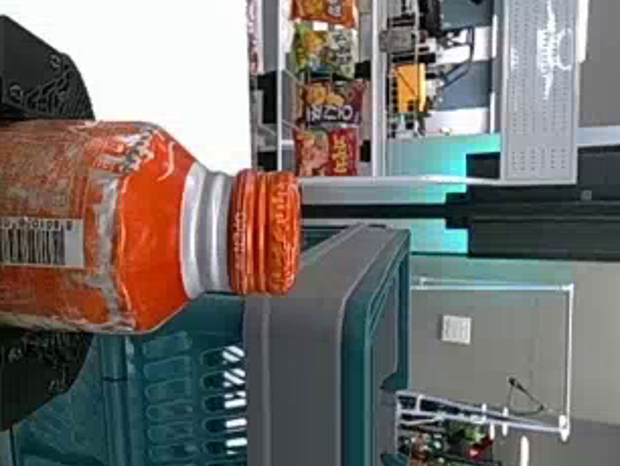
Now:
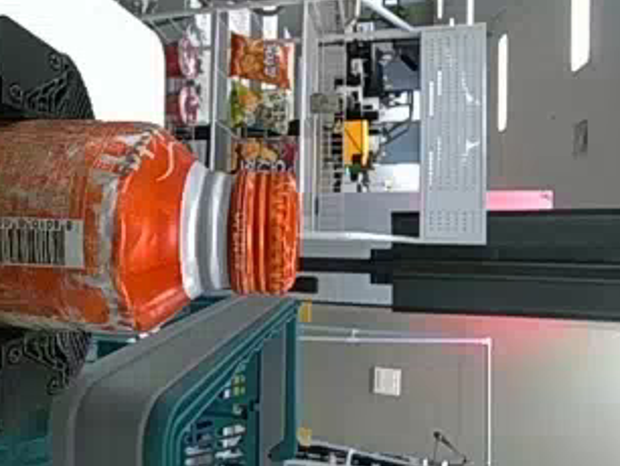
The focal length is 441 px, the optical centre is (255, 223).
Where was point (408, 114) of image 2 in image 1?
[468, 54]
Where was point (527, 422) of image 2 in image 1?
[611, 371]
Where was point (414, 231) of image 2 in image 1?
[493, 173]
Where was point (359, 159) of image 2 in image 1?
[416, 105]
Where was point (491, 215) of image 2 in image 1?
[582, 152]
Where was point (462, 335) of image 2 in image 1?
[542, 282]
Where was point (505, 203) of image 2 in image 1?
[597, 139]
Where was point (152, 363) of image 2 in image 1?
[320, 279]
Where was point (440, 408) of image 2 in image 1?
[514, 356]
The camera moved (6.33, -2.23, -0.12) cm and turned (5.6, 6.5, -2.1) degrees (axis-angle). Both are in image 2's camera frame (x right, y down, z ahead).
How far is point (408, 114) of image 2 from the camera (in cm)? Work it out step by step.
In image 1: (468, 54)
Lens distortion: small
Corrected for the turn = (468, 54) rotated by (-5.6, -6.5, 2.1) degrees = (409, 115)
Parallax in x = 409 - 408 = 1 px, too small to triangulate
Depth ≈ 786.7 cm
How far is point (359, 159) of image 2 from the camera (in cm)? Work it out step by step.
In image 1: (416, 105)
Lens distortion: small
Corrected for the turn = (416, 105) rotated by (-5.6, -6.5, 2.1) degrees = (362, 158)
Parallax in x = 362 - 359 = 3 px, too small to triangulate
Depth ≈ 757.1 cm
